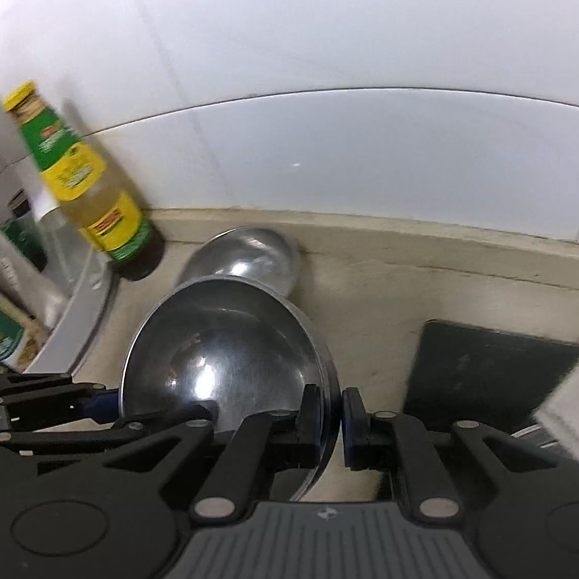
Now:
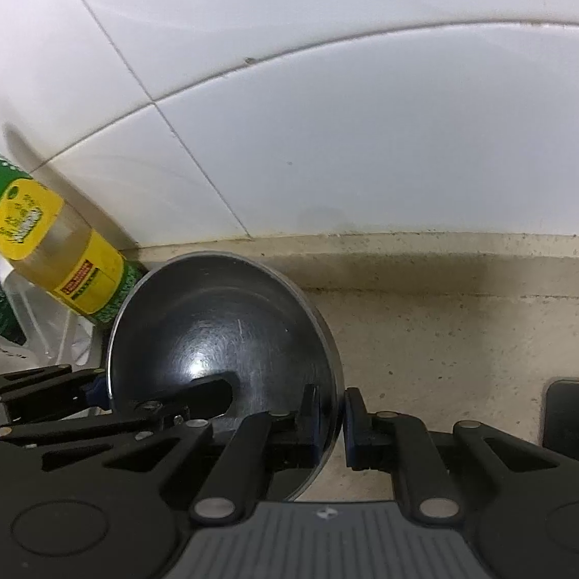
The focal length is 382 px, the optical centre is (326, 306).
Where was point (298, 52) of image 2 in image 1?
[280, 95]
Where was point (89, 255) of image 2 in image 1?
[119, 206]
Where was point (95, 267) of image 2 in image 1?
[121, 215]
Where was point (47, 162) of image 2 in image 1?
[94, 133]
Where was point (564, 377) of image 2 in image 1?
[438, 319]
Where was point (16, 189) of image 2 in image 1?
[75, 149]
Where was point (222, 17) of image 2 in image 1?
[239, 67]
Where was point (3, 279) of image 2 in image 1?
[39, 217]
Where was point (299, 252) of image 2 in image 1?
[268, 221]
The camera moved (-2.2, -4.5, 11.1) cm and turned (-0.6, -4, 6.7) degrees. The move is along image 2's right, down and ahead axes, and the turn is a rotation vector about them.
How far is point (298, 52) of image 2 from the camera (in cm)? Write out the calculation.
In image 1: (280, 95)
Lens distortion: too large to triangulate
Depth: about 13.8 cm
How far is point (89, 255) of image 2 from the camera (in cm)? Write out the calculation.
In image 1: (119, 206)
Lens distortion: too large to triangulate
Depth: about 25.0 cm
